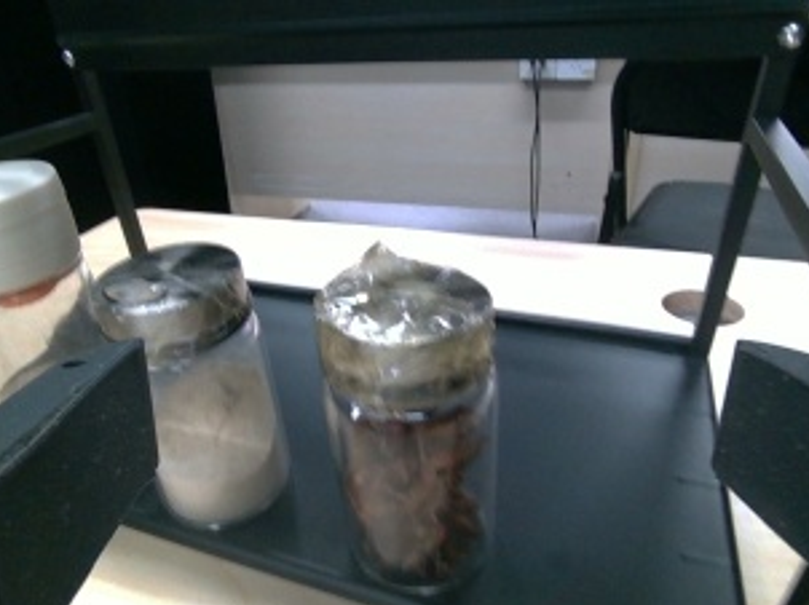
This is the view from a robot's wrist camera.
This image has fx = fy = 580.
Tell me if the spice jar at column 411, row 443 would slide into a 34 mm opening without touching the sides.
no

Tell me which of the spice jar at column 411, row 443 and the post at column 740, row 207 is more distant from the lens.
post

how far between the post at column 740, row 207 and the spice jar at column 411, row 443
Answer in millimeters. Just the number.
208

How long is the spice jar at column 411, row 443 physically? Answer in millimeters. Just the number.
133

